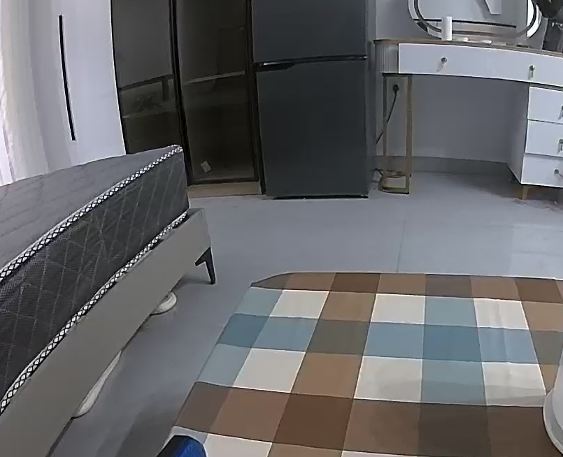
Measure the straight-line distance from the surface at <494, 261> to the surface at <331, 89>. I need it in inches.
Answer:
around 39.0 inches
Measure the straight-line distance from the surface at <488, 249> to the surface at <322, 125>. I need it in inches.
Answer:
around 35.2 inches
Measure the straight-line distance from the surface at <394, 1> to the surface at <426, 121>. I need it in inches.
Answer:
around 28.0 inches
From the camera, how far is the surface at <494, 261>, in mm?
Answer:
around 1301 millimetres
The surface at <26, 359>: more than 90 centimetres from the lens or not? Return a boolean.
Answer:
false
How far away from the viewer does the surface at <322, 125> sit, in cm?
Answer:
around 186.5 centimetres
